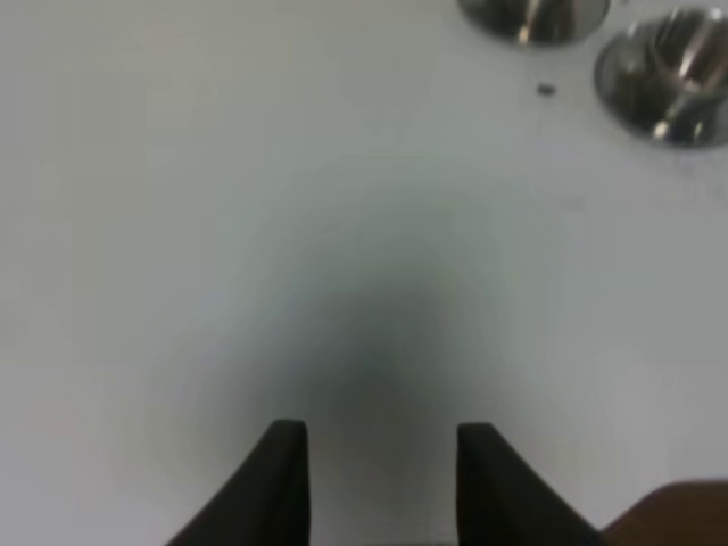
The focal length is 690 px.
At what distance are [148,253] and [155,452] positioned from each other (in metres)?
0.108

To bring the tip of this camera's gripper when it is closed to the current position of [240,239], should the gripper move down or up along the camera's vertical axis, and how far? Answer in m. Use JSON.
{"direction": "up", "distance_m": 0.051}

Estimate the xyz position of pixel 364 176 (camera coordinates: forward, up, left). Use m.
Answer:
(0.405, 0.059, 0.003)

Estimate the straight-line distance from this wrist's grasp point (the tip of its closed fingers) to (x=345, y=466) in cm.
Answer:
22.5

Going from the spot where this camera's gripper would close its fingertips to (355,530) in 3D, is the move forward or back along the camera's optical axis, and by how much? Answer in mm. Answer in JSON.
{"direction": "forward", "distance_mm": 204}

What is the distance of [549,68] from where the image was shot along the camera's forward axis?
0.442 m

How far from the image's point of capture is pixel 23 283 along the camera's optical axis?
370 millimetres

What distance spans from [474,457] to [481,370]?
0.258 metres

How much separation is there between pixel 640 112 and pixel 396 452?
0.830 ft

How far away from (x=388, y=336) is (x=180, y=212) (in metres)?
0.137

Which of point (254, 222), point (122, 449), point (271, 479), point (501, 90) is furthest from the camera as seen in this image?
point (501, 90)

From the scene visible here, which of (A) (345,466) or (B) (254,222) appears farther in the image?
(B) (254,222)

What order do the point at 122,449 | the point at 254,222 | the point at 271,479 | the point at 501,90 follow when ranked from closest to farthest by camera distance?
the point at 271,479, the point at 122,449, the point at 254,222, the point at 501,90

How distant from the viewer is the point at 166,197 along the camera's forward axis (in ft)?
1.293

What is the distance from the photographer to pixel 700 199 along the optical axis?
0.408 m

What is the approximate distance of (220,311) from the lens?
1.209ft

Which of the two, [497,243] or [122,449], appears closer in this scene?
[122,449]

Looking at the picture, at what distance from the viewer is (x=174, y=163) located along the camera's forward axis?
0.403 meters

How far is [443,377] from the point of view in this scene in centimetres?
35.9

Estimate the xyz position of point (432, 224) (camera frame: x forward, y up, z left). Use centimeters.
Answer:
(39.4, 3.0, -3.6)

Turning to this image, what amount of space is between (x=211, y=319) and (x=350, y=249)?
85 millimetres

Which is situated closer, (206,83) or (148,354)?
(148,354)

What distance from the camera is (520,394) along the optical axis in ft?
1.169

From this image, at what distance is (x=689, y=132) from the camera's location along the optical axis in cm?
41.7

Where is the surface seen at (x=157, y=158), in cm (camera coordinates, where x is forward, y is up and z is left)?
(40.4, 6.9, 12.4)

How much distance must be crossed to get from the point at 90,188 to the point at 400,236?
17.8cm

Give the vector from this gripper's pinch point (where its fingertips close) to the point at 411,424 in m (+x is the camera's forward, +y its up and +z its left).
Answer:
(0.225, -0.044, -0.017)
